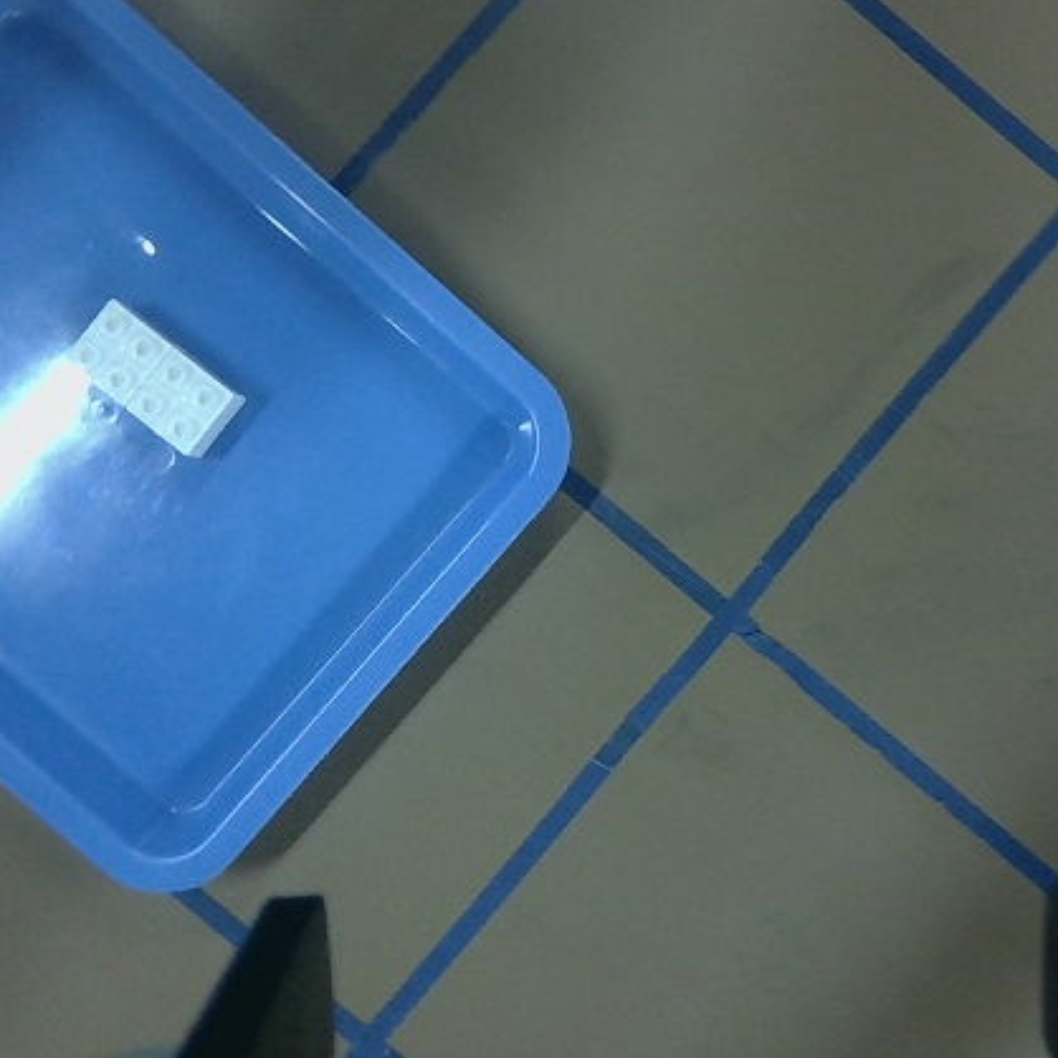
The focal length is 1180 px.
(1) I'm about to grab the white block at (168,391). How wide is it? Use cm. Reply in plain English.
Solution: The real width of the white block at (168,391) is roughly 3 cm.
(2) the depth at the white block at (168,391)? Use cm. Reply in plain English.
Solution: Relative to the camera, the white block at (168,391) sits at a depth of 48 cm.
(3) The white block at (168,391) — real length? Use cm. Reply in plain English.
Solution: The estimate for the length of the white block at (168,391) is 7 cm.
